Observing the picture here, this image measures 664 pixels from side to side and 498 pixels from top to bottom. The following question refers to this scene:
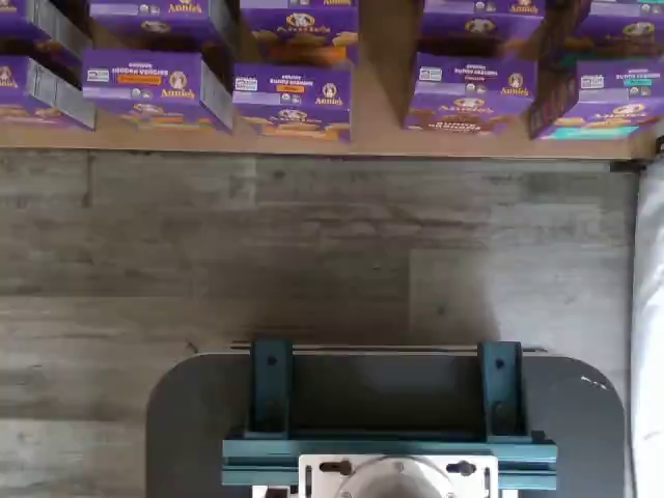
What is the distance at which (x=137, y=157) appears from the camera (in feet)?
3.284

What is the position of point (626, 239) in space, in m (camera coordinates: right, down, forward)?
(0.443, -0.033, 0.978)

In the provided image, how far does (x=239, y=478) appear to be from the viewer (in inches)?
24.03

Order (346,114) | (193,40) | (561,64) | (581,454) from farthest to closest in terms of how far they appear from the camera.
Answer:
(561,64) → (193,40) → (346,114) → (581,454)

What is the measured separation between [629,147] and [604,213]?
11.2 cm

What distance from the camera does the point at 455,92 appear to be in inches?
28.11

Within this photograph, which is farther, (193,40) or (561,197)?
(561,197)

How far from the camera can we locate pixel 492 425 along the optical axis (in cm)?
62.4

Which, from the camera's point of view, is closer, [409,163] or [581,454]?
[581,454]

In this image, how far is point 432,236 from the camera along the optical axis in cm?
98.9

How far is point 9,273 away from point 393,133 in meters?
0.652

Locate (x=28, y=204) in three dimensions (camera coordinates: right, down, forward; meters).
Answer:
(-0.500, -0.089, 1.009)

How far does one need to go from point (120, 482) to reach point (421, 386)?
1.952ft

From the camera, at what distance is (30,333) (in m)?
1.014

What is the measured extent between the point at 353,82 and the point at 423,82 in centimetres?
22.5

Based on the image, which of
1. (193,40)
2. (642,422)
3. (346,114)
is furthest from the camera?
(642,422)

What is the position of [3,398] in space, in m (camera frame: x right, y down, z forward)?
(-0.544, 0.223, 1.016)

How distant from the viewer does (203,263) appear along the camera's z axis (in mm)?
1002

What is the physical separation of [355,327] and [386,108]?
34.1 cm

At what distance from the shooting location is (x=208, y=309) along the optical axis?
100.2cm

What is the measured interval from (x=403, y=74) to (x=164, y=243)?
45.5cm

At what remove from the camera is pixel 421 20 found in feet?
2.431

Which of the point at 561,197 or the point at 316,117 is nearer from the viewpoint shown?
the point at 316,117
